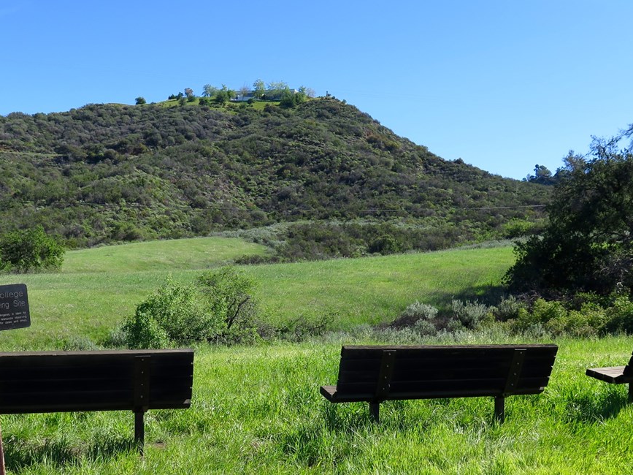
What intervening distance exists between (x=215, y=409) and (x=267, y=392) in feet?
3.02

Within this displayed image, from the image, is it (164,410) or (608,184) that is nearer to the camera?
(164,410)

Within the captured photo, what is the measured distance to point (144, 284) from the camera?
33324 mm

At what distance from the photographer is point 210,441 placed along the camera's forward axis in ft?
15.2

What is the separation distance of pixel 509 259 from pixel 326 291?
15241 mm

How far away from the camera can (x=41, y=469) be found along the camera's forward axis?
3906 millimetres

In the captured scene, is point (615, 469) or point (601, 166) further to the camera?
point (601, 166)

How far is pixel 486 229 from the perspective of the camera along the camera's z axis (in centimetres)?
7256

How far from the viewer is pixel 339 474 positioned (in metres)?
3.96

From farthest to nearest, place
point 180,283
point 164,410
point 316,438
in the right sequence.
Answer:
point 180,283 → point 164,410 → point 316,438

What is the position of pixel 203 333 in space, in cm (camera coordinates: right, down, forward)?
(-385, 327, 1924)

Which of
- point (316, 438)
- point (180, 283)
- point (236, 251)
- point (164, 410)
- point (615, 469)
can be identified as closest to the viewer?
point (615, 469)

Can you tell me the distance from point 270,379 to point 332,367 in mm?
1011

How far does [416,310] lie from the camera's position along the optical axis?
2760 centimetres

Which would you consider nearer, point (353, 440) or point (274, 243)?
point (353, 440)

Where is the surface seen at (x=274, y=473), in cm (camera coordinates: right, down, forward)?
(-30, 165, 398)

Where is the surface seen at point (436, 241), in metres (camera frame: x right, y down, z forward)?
(13.78, 0.47, 65.60)

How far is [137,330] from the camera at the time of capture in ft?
58.4

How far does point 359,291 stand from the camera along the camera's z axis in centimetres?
3300

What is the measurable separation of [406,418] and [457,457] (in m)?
1.07

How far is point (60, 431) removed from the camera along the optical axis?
4780mm

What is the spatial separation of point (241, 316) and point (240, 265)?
84.8ft

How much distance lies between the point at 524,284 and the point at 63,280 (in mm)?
26842
